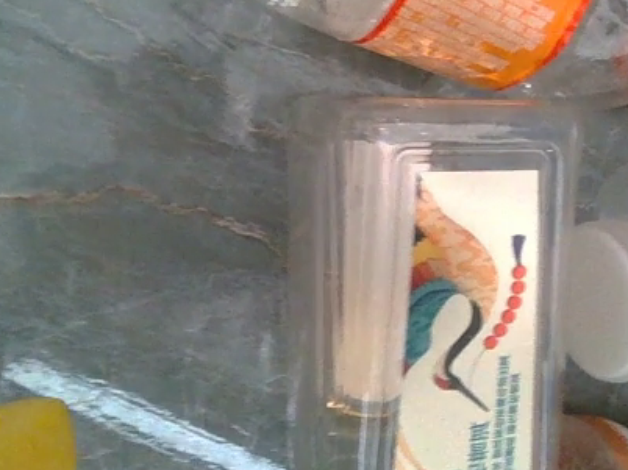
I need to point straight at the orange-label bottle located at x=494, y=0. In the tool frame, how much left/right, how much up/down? Right 2.5 centimeters, up 5.2 centimeters.
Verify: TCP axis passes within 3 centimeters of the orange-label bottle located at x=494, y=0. no
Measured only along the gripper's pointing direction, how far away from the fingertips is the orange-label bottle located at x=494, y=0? About 5.7 centimeters.
